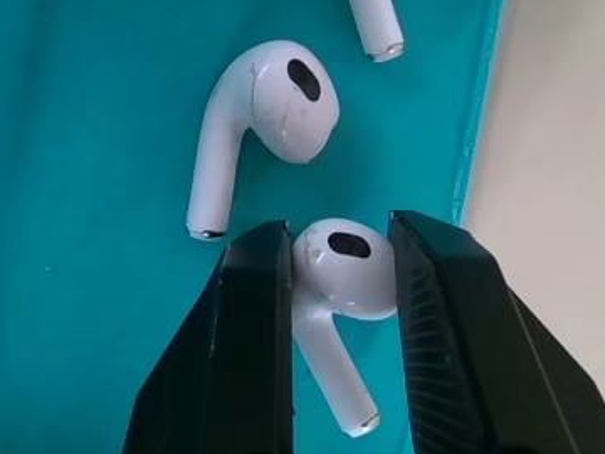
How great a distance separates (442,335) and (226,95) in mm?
55

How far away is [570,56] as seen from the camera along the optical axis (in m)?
0.126

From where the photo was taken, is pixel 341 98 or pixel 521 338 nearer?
pixel 521 338

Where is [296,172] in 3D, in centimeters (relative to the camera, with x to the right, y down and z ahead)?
(-0.1, -1.0, 12.0)

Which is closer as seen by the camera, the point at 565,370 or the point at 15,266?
the point at 565,370

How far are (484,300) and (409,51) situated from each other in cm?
6.1

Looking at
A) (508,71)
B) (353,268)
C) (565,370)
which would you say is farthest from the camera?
(508,71)

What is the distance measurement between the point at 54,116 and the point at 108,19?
0.061ft

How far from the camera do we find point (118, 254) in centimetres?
11.5

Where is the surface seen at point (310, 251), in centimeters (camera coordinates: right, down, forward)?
(0.1, 0.3, 9.7)

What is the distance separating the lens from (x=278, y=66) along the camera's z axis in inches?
3.99

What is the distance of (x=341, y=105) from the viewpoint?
0.388ft

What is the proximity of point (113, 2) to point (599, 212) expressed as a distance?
0.329ft

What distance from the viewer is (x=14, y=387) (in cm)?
11.7

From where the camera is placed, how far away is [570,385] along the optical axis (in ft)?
0.218

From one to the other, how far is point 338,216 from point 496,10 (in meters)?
0.049

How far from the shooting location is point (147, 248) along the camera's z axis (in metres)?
0.116

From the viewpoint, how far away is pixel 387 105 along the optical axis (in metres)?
0.120

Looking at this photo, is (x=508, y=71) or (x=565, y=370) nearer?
(x=565, y=370)

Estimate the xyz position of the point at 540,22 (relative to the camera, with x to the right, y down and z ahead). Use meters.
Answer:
(0.046, -0.039, 0.124)

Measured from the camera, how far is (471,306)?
0.235ft

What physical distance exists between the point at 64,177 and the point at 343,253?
0.049 meters

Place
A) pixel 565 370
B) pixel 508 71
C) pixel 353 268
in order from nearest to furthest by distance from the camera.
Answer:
1. pixel 565 370
2. pixel 353 268
3. pixel 508 71
